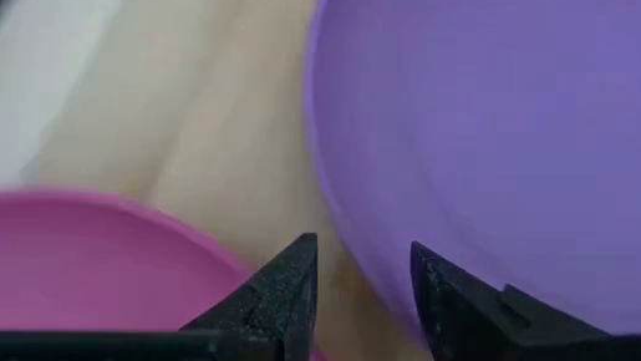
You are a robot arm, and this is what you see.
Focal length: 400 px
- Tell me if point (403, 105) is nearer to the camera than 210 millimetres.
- Yes.
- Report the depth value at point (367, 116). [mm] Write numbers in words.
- One hundred twenty-seven millimetres.
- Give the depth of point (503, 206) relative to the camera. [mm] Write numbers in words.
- One hundred twenty-three millimetres.
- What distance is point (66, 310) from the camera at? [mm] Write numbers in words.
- One hundred seventeen millimetres.
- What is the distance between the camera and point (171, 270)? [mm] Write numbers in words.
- One hundred thirteen millimetres.
